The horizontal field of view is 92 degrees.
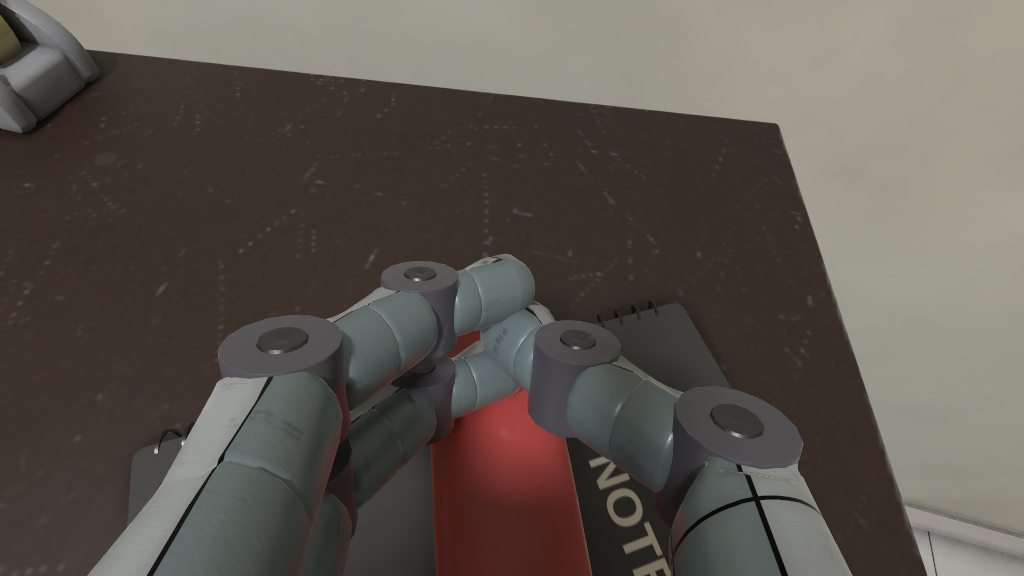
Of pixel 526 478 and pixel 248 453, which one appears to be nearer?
pixel 248 453

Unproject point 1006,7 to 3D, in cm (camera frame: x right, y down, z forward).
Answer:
(27.7, -15.7, 27.8)

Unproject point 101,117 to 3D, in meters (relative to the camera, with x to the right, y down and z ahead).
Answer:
(-0.223, -0.093, 0.269)

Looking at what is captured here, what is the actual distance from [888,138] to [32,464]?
502mm

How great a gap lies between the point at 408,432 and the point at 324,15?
1.323 feet

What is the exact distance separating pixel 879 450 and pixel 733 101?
0.861 ft

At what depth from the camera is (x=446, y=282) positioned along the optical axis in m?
0.101

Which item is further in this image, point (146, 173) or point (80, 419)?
point (146, 173)

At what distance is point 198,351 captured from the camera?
19.9cm

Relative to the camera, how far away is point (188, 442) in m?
0.059

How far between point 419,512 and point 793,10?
350 millimetres

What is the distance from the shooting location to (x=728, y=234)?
25.1cm

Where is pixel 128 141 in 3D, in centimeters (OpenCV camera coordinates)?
(-20.2, -7.7, 26.1)

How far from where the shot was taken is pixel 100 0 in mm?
439

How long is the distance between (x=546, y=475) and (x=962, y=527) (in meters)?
1.138

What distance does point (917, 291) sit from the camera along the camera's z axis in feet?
1.523

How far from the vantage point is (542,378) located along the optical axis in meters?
0.101

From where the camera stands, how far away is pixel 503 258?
0.116 metres

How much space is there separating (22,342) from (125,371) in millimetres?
45

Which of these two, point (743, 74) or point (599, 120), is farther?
point (743, 74)

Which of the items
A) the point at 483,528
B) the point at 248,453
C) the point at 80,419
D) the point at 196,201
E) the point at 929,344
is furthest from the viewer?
the point at 929,344

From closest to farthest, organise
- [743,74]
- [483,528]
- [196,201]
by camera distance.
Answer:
[483,528], [196,201], [743,74]

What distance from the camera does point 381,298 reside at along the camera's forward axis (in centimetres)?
9.1
